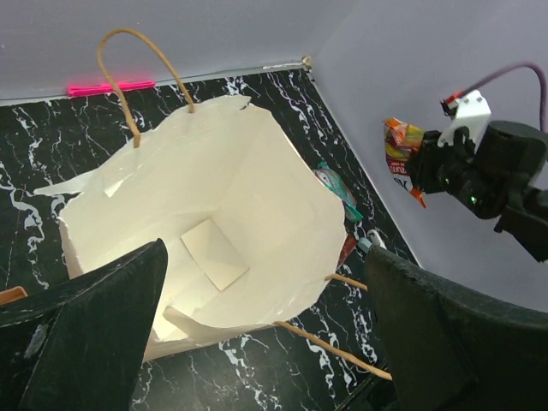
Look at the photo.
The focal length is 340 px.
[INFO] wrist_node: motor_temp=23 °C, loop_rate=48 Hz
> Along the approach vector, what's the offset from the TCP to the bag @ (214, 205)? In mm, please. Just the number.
285
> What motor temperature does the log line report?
The log line reports a motor temperature of 23 °C.
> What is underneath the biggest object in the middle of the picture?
A black marble-patterned surface
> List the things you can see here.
An open paper bag with handles, an orange-red packet, a teal packet, a bright pink item, a black robot gripper and dark gripper jaws at the edge.
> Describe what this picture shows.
An open white paper bag with looped handles sits on a black marble-patterned surface against pale walls, while a black robot gripper on the right holds a small orange-red packet.
